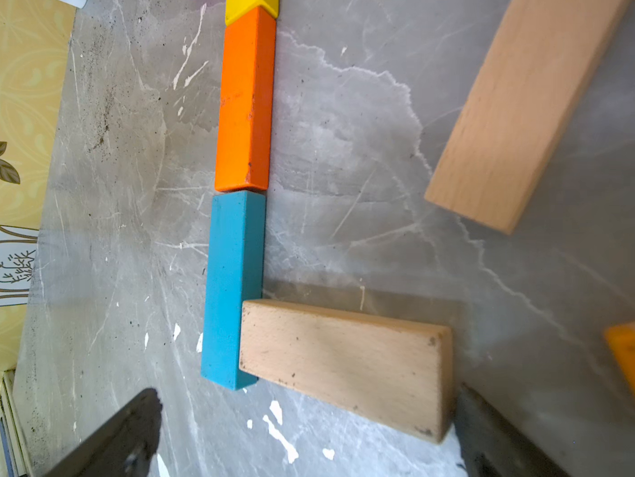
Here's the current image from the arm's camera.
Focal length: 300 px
fingers to the plain tan wooden bar at (374, 364) forward along the approach axis (m): 0.01
